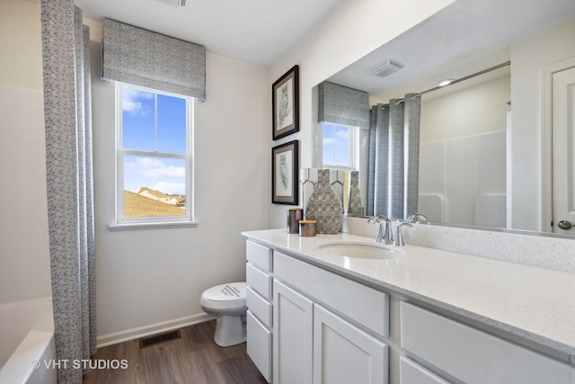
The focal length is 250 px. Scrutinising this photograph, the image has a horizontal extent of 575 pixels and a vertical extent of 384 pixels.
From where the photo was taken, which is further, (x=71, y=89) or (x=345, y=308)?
(x=71, y=89)

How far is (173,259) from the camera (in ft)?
7.18

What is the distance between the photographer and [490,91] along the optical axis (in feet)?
3.39

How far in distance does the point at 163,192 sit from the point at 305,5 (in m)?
1.87

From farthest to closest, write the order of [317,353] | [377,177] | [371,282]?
[377,177] → [317,353] → [371,282]

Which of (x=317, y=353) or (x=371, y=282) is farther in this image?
(x=317, y=353)

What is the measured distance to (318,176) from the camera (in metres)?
1.77

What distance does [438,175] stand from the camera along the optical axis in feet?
4.01

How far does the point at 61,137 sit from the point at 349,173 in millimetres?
1739

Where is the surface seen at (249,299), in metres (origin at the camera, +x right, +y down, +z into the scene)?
(-0.26, 0.72, 1.68)

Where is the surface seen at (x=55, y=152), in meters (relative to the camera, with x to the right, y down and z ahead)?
(-1.29, -0.22, 1.39)

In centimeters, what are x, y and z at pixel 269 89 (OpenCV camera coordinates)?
(-18, -108, 263)

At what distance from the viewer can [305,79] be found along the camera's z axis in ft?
6.79

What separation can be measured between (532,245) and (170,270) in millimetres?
2341

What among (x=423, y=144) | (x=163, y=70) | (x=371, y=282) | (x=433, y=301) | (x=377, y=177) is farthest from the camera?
(x=163, y=70)

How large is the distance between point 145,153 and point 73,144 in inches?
28.1

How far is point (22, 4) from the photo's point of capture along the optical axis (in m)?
1.76

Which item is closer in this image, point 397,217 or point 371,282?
point 371,282

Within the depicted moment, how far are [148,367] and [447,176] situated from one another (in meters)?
2.17

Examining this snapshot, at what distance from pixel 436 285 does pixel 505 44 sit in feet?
3.27

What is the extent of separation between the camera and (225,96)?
7.97 feet

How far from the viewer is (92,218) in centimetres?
176

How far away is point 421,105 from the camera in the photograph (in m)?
1.32
